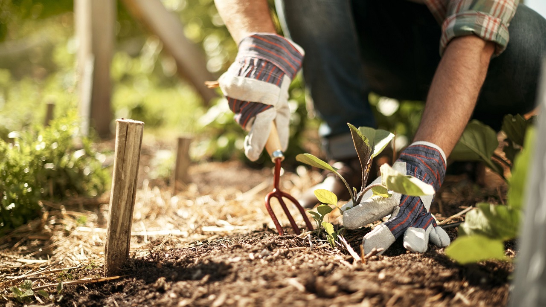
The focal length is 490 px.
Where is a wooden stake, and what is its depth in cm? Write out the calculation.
Position in the image: (123, 194)
Endpoints: (113, 275), (132, 120)
Size in the image = sqrt((132 - 113)^2 + (275 - 120)^2) = 156 px
Physical size: about 21.4 cm
Depth = focal length * physical size / size in the image = 490 * 21.4 / 156 = 67.2 cm
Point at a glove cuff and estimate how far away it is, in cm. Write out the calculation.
Position in the image: (272, 52)
Endpoints: (239, 42), (302, 60)
Size in the image = sqrt((302 - 239)^2 + (60 - 42)^2) = 66 px
Physical size: about 10.8 cm
Depth = focal length * physical size / size in the image = 490 * 10.8 / 66 = 80.2 cm
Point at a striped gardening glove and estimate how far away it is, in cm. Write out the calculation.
Position in the image: (261, 88)
Endpoints: (254, 160), (268, 34)
Size in the image = sqrt((268 - 254)^2 + (160 - 34)^2) = 127 px
Physical size: about 21.1 cm
Depth = focal length * physical size / size in the image = 490 * 21.1 / 127 = 81.4 cm
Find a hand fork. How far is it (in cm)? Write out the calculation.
Position in the image: (276, 190)
Endpoints: (272, 123), (296, 233)
Size in the image = sqrt((296 - 272)^2 + (233 - 123)^2) = 113 px
Physical size: about 18.8 cm
Depth = focal length * physical size / size in the image = 490 * 18.8 / 113 = 81.5 cm
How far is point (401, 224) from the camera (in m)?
0.680
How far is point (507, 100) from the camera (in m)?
1.011
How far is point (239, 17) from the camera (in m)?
0.856
